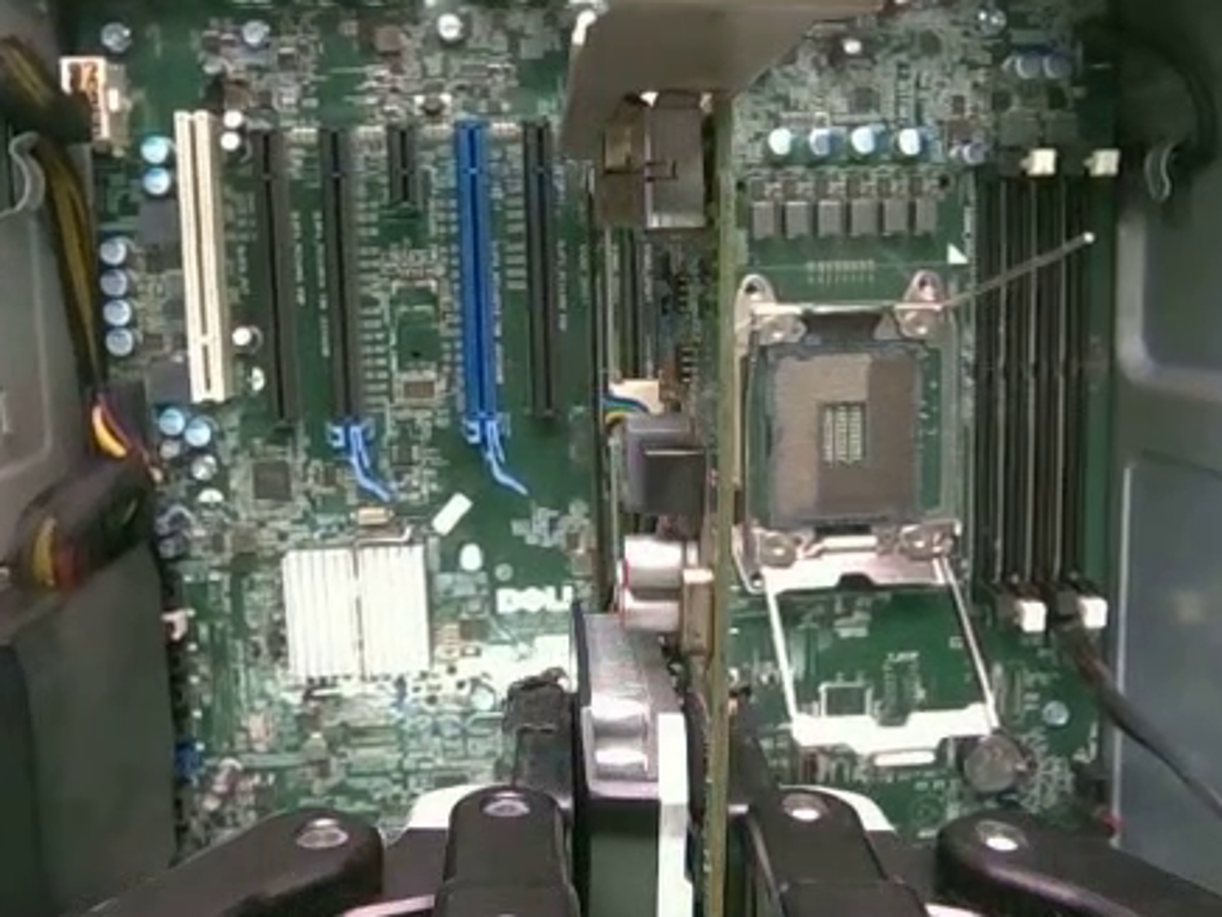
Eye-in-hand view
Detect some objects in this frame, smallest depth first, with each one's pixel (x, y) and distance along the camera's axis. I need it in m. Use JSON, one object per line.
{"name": "black power cable", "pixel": [99, 511], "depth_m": 0.282}
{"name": "black power cable", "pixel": [1172, 57], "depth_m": 0.325}
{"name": "black RAM slot", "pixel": [399, 141], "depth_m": 0.330}
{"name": "black RAM slot", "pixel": [334, 147], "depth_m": 0.330}
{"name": "black RAM slot", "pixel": [278, 323], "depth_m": 0.333}
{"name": "black RAM slot", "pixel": [539, 175], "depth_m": 0.335}
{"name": "black RAM slot", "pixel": [1030, 290], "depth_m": 0.354}
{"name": "black RAM slot", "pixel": [1010, 332], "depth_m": 0.354}
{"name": "black RAM slot", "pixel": [1035, 287], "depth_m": 0.354}
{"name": "black RAM slot", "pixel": [996, 307], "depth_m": 0.355}
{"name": "black RAM slot", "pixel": [1077, 267], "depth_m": 0.355}
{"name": "metal CPU socket", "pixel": [842, 450], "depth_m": 0.356}
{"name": "black RAM slot", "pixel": [987, 520], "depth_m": 0.361}
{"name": "black RAM slot", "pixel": [1052, 511], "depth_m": 0.362}

